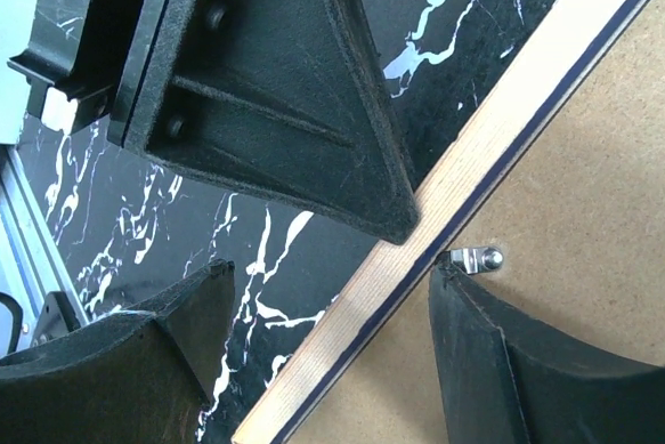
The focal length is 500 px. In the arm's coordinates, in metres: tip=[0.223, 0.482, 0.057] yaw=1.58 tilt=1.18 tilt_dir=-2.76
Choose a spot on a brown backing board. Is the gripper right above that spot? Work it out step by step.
Brown backing board: pixel (656, 217)
Going straight down, the gripper lands at: (364, 274)
Gap right in the picture ≈ 0.082 m
Gap up in the picture ≈ 0.011 m
Picture right, in the arm's axes = (cos(yaw), sin(yaw)) = (cos(1.58), sin(1.58)) = (-0.009, 1.000)
Picture up, in the arm's axes = (-sin(yaw), cos(yaw)) = (-1.000, -0.009)
Move = gap right × picture right + gap up × picture up = 0.082 × (-0.009, 1.000) + 0.011 × (-1.000, -0.009) = (-0.012, 0.082) m
Target = tip + move = (0.223, 0.482) + (-0.012, 0.082) = (0.211, 0.564) m
Length of the move = √((-0.012)² + 0.082²) = 0.083 m
Lined up (within 0.02 m)? 0.083 ≥ 0.02, so no
